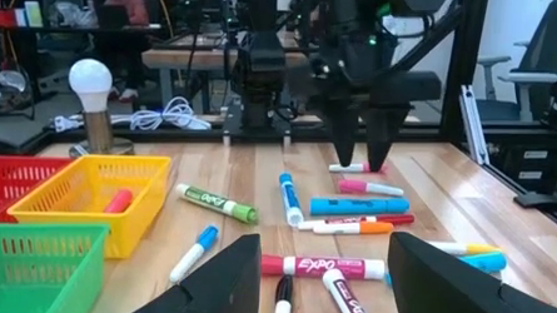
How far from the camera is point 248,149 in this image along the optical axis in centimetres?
69.9

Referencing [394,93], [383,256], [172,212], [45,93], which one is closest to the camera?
[394,93]

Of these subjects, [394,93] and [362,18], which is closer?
[394,93]

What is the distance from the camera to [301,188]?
0.560 meters

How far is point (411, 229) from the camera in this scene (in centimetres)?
45.5

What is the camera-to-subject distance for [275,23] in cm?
66.8

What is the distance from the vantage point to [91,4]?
395.5 cm

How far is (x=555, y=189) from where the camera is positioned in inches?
30.73

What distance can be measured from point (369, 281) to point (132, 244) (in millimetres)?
235

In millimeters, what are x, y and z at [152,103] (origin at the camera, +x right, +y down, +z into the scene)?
(-814, -340, 2671)

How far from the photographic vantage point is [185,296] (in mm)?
69

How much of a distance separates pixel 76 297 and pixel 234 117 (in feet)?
1.731

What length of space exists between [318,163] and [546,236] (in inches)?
12.79

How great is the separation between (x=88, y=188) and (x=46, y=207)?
0.279 feet

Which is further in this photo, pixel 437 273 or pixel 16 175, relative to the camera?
pixel 16 175

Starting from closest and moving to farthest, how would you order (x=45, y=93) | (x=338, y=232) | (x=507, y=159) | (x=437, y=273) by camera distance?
(x=437, y=273), (x=338, y=232), (x=507, y=159), (x=45, y=93)

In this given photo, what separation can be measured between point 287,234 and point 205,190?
0.505 ft

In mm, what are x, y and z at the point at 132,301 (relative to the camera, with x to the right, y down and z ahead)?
(-125, 124, 342)

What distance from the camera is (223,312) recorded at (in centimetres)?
6.6

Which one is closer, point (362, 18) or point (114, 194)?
point (362, 18)

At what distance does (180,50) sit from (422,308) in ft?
6.858

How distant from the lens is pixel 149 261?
398 millimetres

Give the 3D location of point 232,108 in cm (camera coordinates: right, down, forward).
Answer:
(-9.2, -9.6, 82.7)
